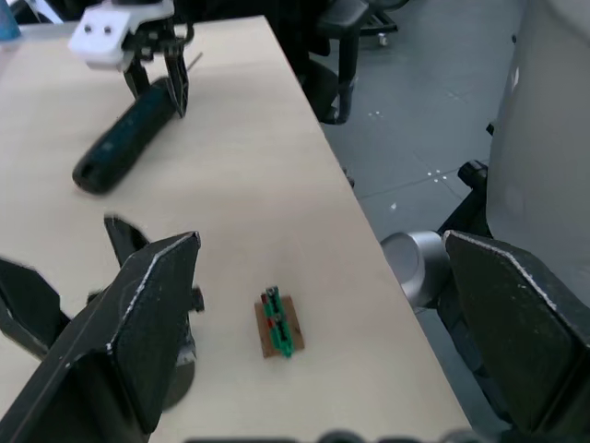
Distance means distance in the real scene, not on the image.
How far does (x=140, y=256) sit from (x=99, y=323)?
1.8 centimetres

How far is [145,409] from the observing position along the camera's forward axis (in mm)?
65

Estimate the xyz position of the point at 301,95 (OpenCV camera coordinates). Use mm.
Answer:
(9, -153, 449)

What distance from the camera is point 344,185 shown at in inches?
13.61

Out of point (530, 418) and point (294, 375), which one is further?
point (294, 375)

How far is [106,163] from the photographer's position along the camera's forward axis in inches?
13.00

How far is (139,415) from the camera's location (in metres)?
0.064

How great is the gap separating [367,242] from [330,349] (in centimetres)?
9.6

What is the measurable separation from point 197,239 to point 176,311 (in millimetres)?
24

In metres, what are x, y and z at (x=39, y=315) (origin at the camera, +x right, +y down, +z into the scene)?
(-0.109, 0.041, 0.154)

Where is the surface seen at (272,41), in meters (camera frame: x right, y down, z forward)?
(-0.035, -0.276, 0.560)

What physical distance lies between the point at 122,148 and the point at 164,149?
0.151 feet

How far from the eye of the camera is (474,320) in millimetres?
87

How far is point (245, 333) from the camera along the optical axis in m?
0.249

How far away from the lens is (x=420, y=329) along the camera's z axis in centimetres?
24.7

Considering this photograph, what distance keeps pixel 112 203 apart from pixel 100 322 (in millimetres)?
303

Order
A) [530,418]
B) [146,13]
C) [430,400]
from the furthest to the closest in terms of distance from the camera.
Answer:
[146,13], [430,400], [530,418]

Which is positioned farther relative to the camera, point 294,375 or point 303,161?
point 303,161

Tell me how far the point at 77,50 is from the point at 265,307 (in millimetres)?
280

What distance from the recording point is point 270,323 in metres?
0.243

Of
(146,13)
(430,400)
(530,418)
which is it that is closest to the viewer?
(530,418)

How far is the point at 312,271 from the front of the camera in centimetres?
28.1

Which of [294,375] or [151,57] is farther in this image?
[151,57]
